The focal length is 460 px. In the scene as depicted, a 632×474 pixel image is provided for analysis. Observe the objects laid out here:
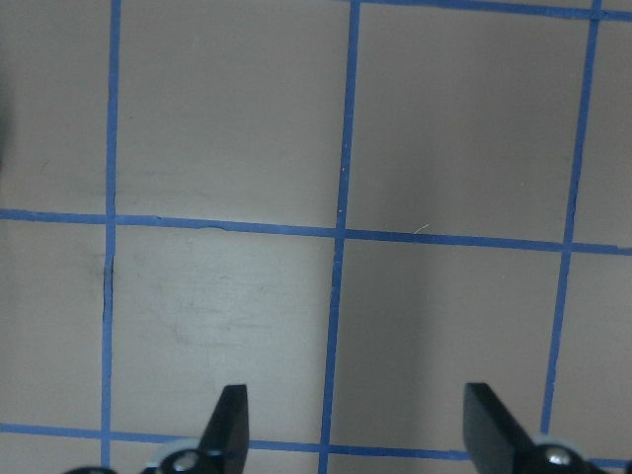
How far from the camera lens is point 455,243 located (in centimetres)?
48.1

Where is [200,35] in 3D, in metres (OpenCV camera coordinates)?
(-0.120, -0.202, 0.459)

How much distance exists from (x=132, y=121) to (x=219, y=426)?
1.365 feet

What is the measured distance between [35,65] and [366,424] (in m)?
0.51

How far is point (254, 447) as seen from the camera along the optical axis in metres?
0.50

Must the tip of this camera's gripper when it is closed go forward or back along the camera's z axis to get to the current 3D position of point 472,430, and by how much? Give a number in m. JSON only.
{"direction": "back", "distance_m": 0.020}

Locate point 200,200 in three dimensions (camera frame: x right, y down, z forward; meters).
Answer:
(-0.124, -0.037, 0.475)

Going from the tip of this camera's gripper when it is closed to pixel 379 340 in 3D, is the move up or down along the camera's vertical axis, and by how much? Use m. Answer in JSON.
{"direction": "down", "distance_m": 0.053}

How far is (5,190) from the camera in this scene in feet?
1.55

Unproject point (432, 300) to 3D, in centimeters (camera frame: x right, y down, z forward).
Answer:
(11.9, 6.9, 48.6)

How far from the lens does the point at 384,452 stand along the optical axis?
502 mm

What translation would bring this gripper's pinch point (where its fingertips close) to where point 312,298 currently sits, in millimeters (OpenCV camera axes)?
(-20, 8, 325)

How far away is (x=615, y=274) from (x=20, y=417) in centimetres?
66.1

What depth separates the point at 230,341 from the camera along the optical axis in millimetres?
489

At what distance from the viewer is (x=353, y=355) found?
49.1 centimetres

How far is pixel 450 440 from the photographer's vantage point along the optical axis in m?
0.50

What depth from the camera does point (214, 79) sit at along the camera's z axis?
46.3 cm

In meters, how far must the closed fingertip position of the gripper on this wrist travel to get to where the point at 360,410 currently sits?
0.36

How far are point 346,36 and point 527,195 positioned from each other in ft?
0.81

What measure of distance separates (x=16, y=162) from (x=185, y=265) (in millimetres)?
202

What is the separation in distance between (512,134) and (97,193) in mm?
433

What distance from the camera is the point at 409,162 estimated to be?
1.550 feet
